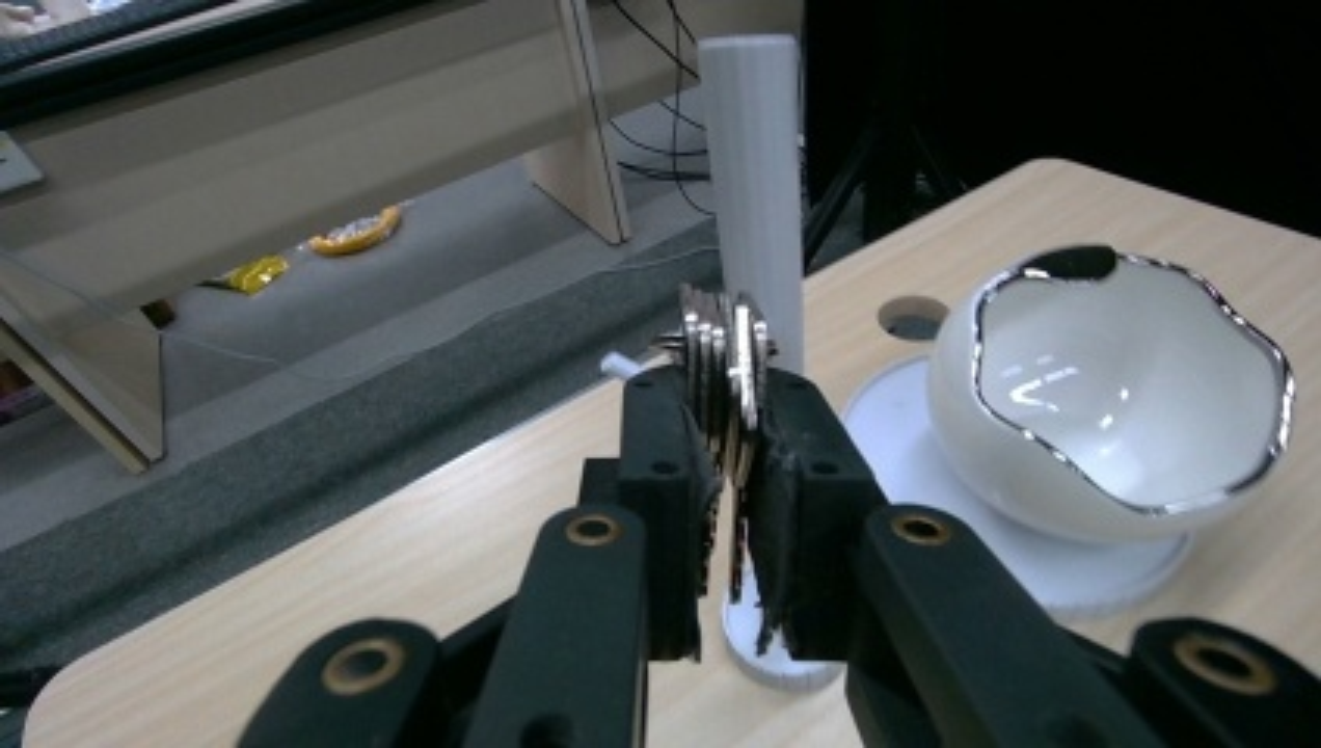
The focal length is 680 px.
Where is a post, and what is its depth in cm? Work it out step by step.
Location: (755, 201)
Edge pixels: (715, 205), (799, 202)
Size in pixels = √((799 − 715)² + (205 − 202)²) = 84 px
Actual size ≈ 2.3 cm
Depth = focal length × actual size / size in pixels = 680 × 2.3 / 84 = 18.6 cm
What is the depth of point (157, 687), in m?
0.343
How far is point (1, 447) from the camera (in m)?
1.554
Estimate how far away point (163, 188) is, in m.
1.192
